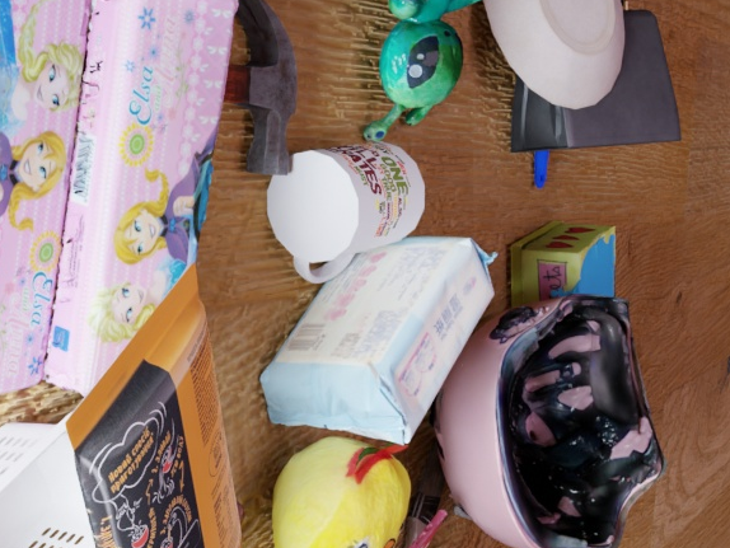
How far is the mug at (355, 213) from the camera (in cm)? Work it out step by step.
Endpoints: (274, 236), (413, 159)
Actual size ~ 11.2 cm
Size in pixels = sqrt((413 - 274)**2 + (236 - 159)**2) = 159 px
Focal length ~ 1170 px
Distance = focal length * actual size / size in pixels = 1170 * 11.2 / 159 = 82.4 cm
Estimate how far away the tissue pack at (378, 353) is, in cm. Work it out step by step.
Endpoints: (435, 236), (323, 429)
Actual size ~ 16.2 cm
Size in pixels = sqrt((435 - 323)**2 + (429 - 236)**2) = 223 px
Distance = focal length * actual size / size in pixels = 1170 * 16.2 / 223 = 85.0 cm
